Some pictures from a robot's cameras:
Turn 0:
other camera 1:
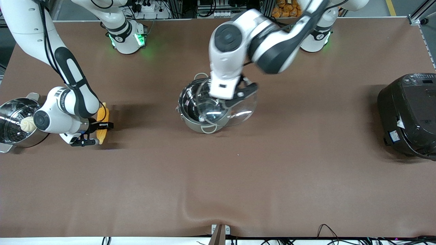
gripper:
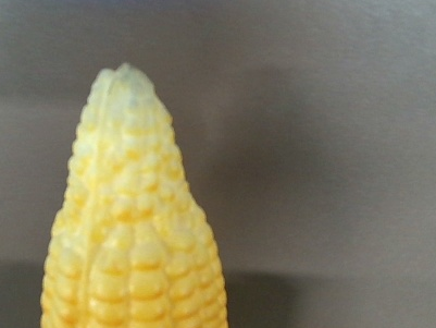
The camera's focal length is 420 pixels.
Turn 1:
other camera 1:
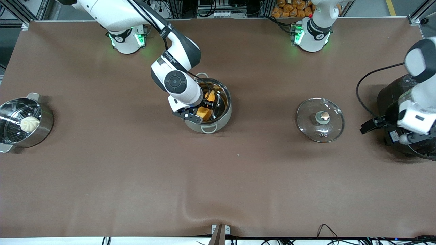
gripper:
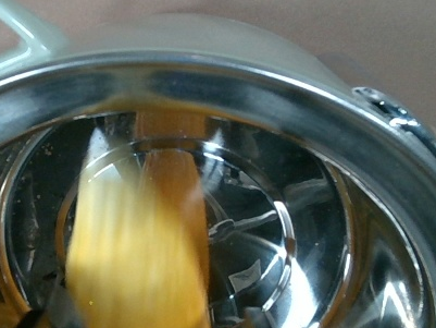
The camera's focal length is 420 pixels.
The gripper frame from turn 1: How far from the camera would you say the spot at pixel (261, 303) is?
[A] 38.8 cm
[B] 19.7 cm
[B] 19.7 cm
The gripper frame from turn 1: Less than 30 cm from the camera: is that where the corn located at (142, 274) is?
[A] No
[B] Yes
[B] Yes
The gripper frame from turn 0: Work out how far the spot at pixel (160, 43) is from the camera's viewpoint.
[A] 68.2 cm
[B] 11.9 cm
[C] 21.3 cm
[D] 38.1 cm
[B] 11.9 cm
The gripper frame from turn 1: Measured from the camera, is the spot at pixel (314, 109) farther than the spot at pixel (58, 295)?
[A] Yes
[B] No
[B] No
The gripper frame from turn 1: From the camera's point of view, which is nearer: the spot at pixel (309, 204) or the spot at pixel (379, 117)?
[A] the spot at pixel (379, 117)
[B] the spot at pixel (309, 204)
[A] the spot at pixel (379, 117)
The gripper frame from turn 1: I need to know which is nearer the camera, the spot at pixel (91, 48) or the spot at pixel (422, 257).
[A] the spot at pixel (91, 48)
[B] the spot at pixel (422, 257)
[A] the spot at pixel (91, 48)
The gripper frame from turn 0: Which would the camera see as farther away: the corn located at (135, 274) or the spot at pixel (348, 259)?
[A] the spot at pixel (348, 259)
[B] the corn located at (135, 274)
[A] the spot at pixel (348, 259)
